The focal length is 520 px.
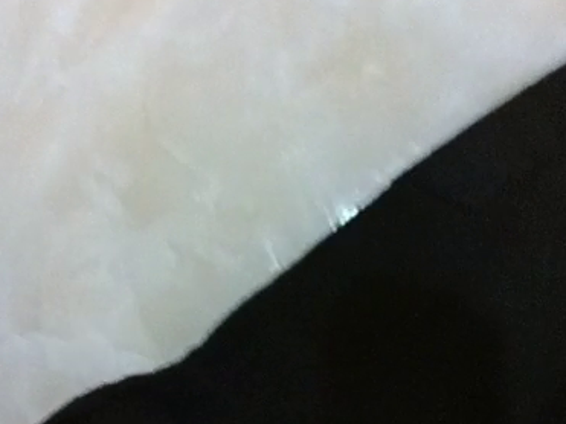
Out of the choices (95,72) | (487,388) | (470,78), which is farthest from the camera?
(95,72)

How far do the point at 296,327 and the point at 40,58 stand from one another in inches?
4.40

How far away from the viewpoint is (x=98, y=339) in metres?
0.125

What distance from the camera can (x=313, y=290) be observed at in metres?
0.110

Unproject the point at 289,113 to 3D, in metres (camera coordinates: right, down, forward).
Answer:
(0.001, -0.024, 0.125)

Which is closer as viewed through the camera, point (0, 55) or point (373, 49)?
point (373, 49)

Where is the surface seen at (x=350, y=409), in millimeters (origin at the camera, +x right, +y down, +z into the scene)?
(14, 40, 100)

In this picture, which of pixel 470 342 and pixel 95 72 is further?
pixel 95 72

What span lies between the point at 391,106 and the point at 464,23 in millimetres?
30

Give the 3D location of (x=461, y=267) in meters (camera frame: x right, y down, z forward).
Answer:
(0.038, 0.011, 0.105)

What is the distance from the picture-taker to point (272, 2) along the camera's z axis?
0.431 ft

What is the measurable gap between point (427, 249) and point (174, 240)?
6.0 centimetres

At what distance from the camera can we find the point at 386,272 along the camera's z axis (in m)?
0.108

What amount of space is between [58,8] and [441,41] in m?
0.115

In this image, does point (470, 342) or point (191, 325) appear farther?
point (191, 325)

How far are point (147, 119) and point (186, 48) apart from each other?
22 millimetres

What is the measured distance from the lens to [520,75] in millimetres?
116

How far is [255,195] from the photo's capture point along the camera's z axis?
12.3 centimetres

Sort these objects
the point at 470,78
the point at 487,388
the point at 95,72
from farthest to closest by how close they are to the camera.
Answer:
1. the point at 95,72
2. the point at 470,78
3. the point at 487,388

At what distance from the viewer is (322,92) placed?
0.124 m

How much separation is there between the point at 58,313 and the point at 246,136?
2.67 inches

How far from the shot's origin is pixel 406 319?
10.4 centimetres

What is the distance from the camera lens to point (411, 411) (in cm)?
9.8
